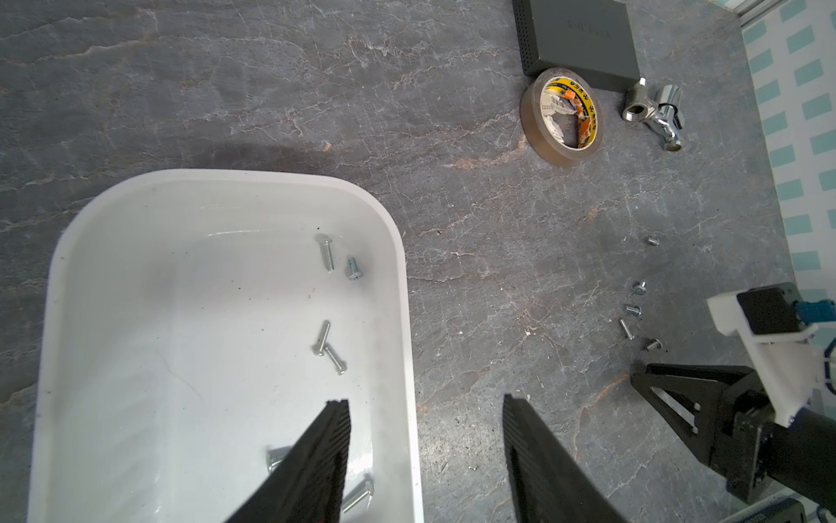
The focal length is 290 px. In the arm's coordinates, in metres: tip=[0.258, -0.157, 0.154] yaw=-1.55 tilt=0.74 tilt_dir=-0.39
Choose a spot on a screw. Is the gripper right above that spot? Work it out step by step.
Screw: at (326, 347)
Going straight down, the gripper lands at: (360, 362)
Error right in the image ≈ -0.025 m
Error up in the image ≈ 0.011 m
Image right, in the arm's axes = (cos(yaw), sin(yaw)) = (cos(-1.55), sin(-1.55)) = (0.021, -1.000)
Image up, in the arm's axes = (-sin(yaw), cos(yaw)) = (1.000, 0.021)
Move = error right × image right + error up × image up = -0.025 × (0.021, -1.000) + 0.011 × (1.000, 0.021) = (0.010, 0.025) m
New position = tip + move = (0.258, -0.157) + (0.010, 0.025) = (0.268, -0.132) m
Distance to move = √(0.010² + 0.025²) = 0.027 m
Lined up (within 0.02 m)? 0.027 ≥ 0.02, so no
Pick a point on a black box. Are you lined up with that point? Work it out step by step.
Black box: at (576, 35)
Going straight down, the gripper lands at: (360, 362)
Error right in the image ≈ 0.225 m
Error up in the image ≈ 0.320 m
Image right, in the arm's axes = (cos(yaw), sin(yaw)) = (cos(-1.55), sin(-1.55)) = (0.021, -1.000)
Image up, in the arm's axes = (-sin(yaw), cos(yaw)) = (1.000, 0.021)
Move = error right × image right + error up × image up = 0.225 × (0.021, -1.000) + 0.320 × (1.000, 0.021) = (0.325, -0.218) m
New position = tip + move = (0.258, -0.157) + (0.325, -0.218) = (0.583, -0.375) m
Distance to move = √(0.325² + (-0.218)²) = 0.391 m
Lined up (within 0.02 m)? 0.391 ≥ 0.02, so no
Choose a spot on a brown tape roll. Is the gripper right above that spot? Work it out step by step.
Brown tape roll: at (558, 82)
Going straight down, the gripper lands at: (360, 362)
Error right in the image ≈ 0.205 m
Error up in the image ≈ 0.267 m
Image right, in the arm's axes = (cos(yaw), sin(yaw)) = (cos(-1.55), sin(-1.55)) = (0.021, -1.000)
Image up, in the arm's axes = (-sin(yaw), cos(yaw)) = (1.000, 0.021)
Move = error right × image right + error up × image up = 0.205 × (0.021, -1.000) + 0.267 × (1.000, 0.021) = (0.271, -0.199) m
New position = tip + move = (0.258, -0.157) + (0.271, -0.199) = (0.529, -0.356) m
Distance to move = √(0.271² + (-0.199)²) = 0.336 m
Lined up (within 0.02 m)? 0.336 ≥ 0.02, so no
